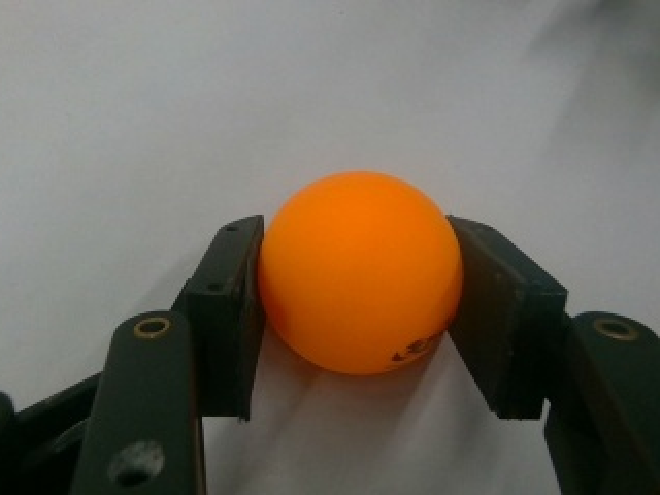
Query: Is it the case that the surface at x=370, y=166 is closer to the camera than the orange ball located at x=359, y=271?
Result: Nope
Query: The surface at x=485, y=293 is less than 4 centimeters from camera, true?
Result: Nope
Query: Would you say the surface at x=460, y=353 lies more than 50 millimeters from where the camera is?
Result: Yep
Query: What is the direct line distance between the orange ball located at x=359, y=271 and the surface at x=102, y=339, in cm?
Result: About 7 centimeters.
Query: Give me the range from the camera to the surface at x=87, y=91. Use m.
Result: 0.14 meters.
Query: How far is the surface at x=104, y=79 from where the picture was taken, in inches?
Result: Roughly 6 inches.
